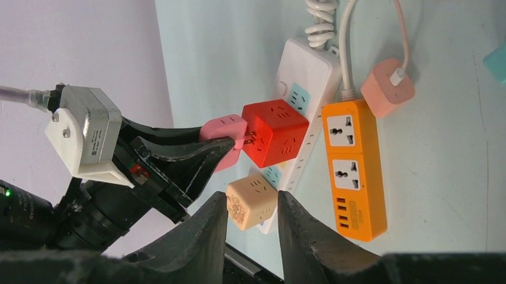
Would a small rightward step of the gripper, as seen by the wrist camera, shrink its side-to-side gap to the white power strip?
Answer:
Yes.
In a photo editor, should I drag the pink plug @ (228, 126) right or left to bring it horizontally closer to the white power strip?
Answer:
Right.
